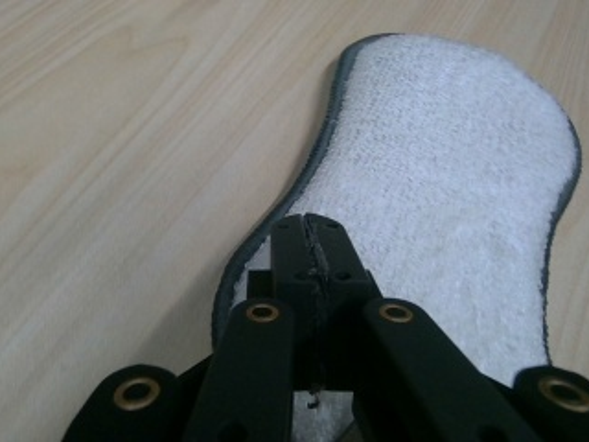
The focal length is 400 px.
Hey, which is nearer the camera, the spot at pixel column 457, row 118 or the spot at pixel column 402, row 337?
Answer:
the spot at pixel column 402, row 337
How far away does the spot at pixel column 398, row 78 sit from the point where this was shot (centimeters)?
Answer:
roughly 16.5 cm
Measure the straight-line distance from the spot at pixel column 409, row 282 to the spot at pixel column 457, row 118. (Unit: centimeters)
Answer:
roughly 8.1 cm
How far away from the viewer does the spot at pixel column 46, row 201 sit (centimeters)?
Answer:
roughly 12.4 cm
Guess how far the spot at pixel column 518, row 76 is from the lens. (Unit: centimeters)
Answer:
roughly 18.0 cm
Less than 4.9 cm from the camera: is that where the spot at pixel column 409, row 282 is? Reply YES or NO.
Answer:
NO
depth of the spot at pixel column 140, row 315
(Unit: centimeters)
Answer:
roughly 11.5 cm
